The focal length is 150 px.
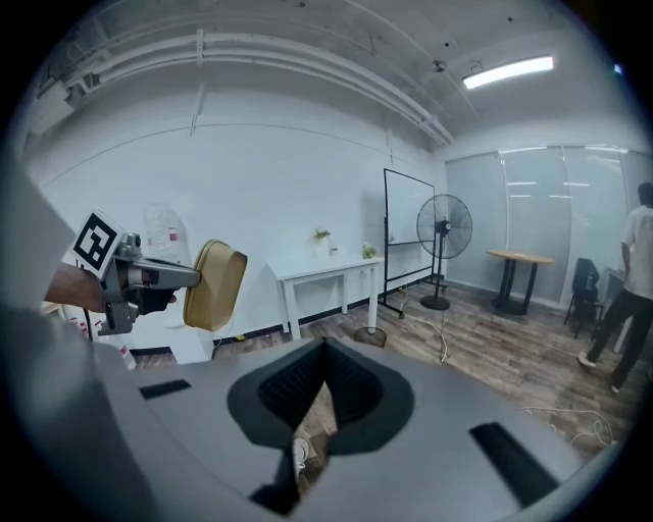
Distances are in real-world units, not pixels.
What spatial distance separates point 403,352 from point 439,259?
4.238 ft

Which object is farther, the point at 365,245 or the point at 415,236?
the point at 415,236

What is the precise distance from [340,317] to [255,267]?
1113mm

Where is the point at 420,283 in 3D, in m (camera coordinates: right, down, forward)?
(1.716, 0.406, 2.646)

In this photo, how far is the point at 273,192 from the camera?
133.3 centimetres

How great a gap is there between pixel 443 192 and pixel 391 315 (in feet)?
8.78

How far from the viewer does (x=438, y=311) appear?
166.9 centimetres

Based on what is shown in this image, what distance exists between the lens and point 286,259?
1.48 meters

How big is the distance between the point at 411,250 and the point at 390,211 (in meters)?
1.12

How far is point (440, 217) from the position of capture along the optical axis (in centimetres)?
162.8

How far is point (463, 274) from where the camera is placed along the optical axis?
241.5 cm

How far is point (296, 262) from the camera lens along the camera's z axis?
1.30 metres

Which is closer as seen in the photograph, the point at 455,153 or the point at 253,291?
the point at 253,291

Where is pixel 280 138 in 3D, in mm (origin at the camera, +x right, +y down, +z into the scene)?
(-508, -1262, 1260)

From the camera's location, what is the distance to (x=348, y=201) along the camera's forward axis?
5.678 feet

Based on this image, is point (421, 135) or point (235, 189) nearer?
point (235, 189)

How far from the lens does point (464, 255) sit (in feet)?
7.76

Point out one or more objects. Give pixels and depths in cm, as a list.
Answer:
- trash bin (368,335): 138.2 cm
